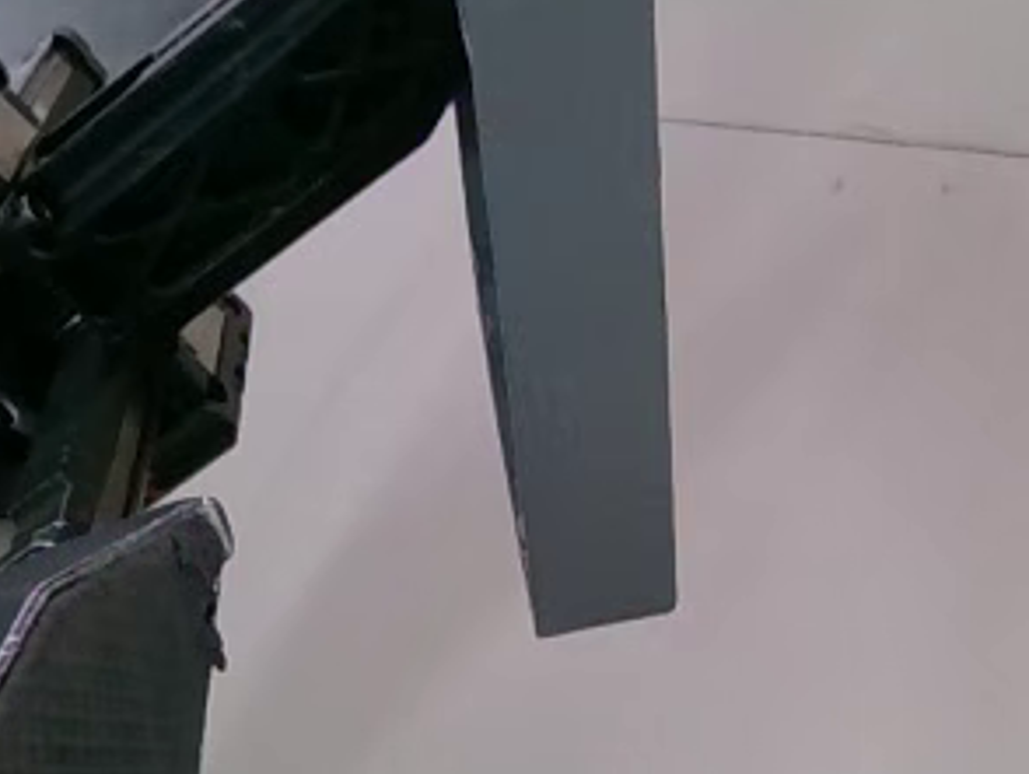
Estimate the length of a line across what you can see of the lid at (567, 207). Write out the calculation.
Real size ≈ 1.6 cm
Edge pixels: (471, 219), (659, 196)
Size in pixels = √((659 - 471)² + (219 - 196)²) = 189 px
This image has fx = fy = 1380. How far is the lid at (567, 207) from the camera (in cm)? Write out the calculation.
Depth = focal length × real size / size in pixels = 1380 × 1.6 / 189 = 11.7 cm
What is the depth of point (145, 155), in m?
0.164
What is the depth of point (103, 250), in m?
0.169
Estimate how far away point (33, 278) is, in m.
0.168
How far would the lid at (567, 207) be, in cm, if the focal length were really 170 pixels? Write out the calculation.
Depth = focal length × real size / size in pixels = 170 × 1.6 / 189 = 1.4 cm
